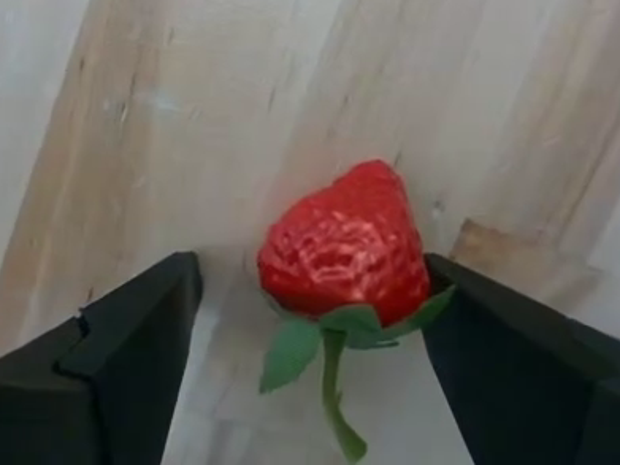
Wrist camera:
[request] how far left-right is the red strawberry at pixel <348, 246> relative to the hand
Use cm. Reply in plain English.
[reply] Looks like 0.6 centimetres to the right.
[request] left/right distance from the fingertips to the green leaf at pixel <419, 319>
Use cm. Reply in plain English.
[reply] Looks like 1.9 centimetres to the right.
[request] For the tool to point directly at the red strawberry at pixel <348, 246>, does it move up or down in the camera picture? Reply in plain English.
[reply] The gripper should go up.
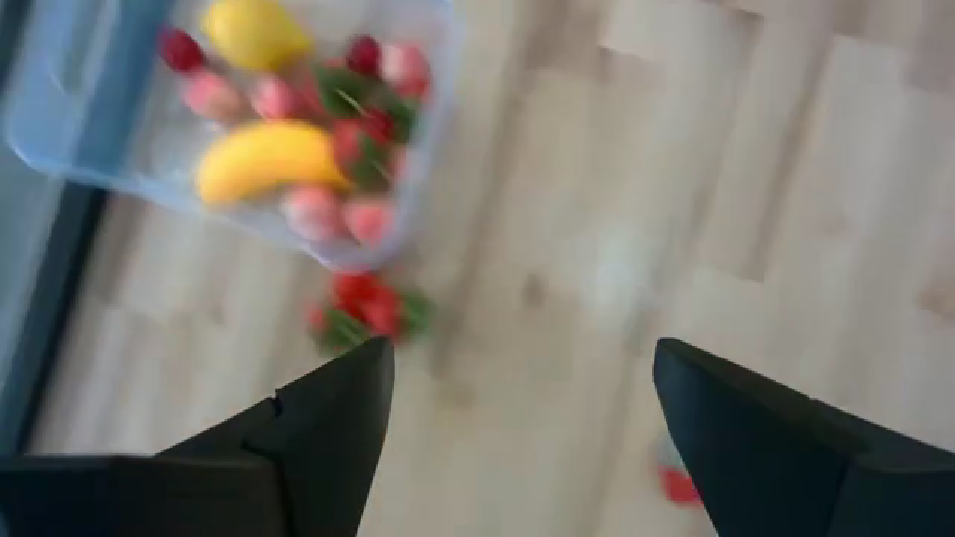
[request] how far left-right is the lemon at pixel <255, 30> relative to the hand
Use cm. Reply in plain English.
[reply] Looks like 13.5 centimetres to the left.
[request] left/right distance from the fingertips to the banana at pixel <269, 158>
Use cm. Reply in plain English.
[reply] Looks like 12.9 centimetres to the left.
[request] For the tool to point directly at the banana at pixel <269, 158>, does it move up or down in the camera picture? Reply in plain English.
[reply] The gripper should go up.
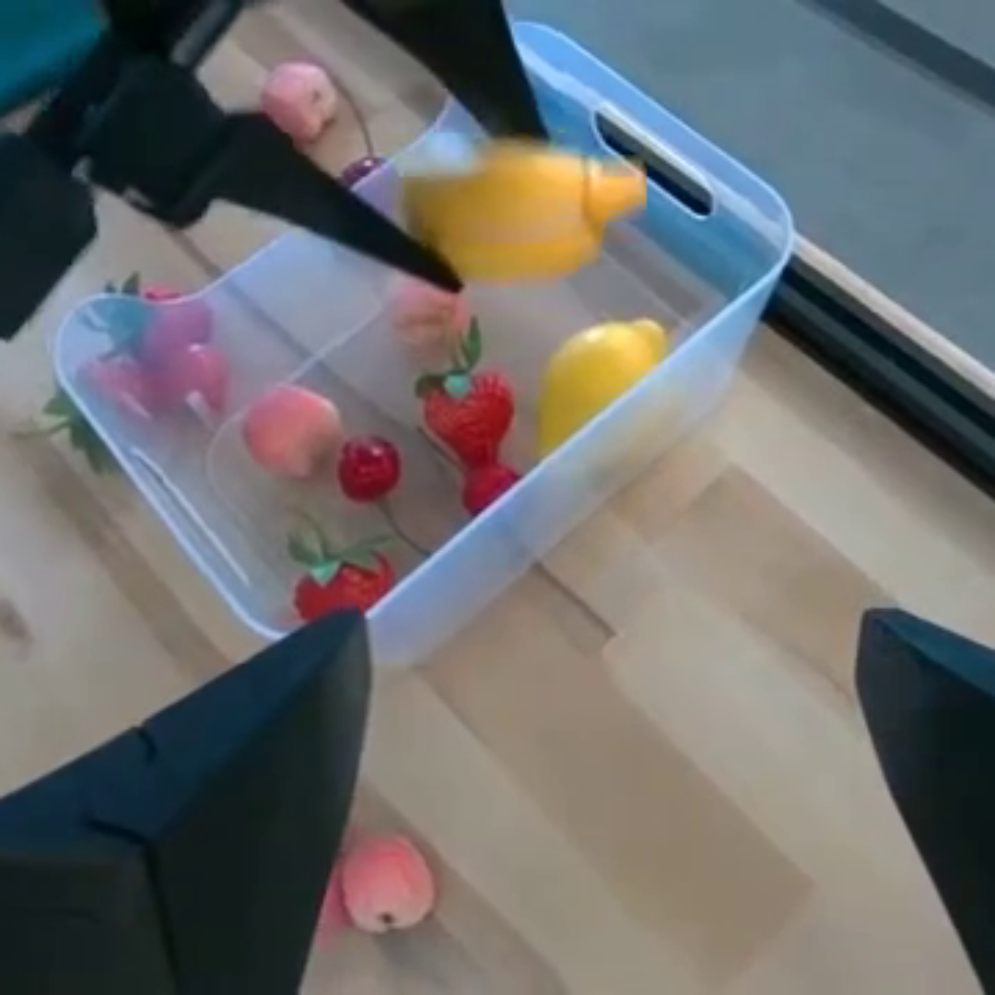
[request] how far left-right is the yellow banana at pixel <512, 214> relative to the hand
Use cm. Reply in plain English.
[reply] Looks like 2.2 centimetres to the left.
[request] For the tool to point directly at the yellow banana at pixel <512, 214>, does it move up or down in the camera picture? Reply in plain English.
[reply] The gripper should go up.
